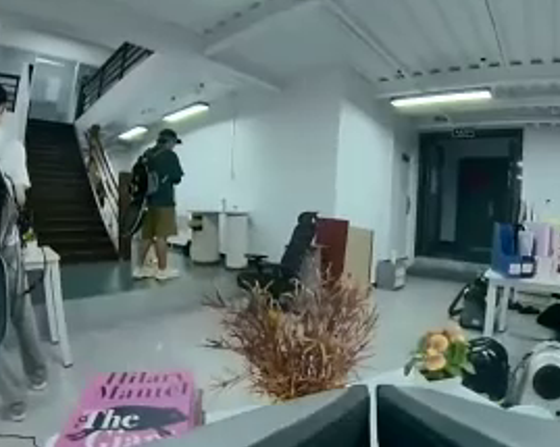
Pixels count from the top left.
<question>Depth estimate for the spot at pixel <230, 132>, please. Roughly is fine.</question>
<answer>~4.4 metres.</answer>
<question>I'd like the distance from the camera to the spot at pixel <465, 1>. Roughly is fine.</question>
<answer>~1.9 metres.</answer>
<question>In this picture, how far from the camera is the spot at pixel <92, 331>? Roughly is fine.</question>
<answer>~2.6 metres.</answer>
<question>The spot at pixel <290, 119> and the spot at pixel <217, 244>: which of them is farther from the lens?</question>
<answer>The spot at pixel <217, 244>.</answer>
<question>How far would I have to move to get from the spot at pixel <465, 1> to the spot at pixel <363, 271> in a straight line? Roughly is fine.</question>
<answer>~2.8 metres.</answer>
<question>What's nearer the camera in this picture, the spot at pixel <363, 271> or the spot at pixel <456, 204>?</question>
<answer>The spot at pixel <363, 271>.</answer>
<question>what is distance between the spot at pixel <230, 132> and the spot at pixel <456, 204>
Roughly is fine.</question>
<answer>~3.5 metres.</answer>
